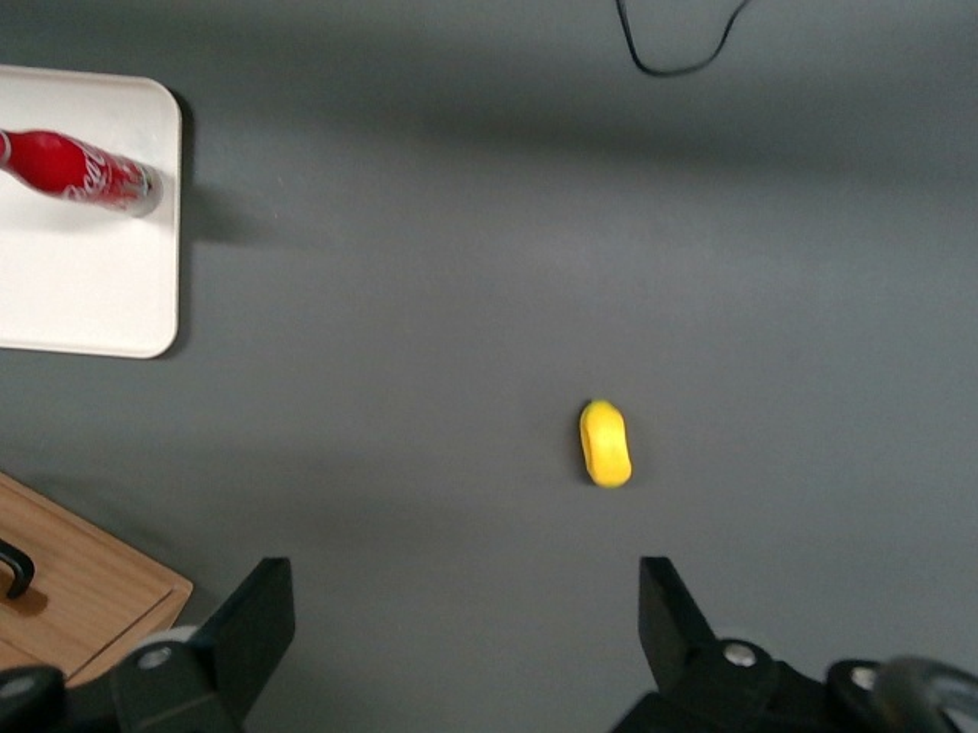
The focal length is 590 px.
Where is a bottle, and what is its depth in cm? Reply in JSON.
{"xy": [77, 168], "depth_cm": 46.3}
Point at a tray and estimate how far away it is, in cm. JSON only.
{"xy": [92, 292], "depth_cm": 58.5}
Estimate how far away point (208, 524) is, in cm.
61.6
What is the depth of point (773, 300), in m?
0.606
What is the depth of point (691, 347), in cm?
60.9
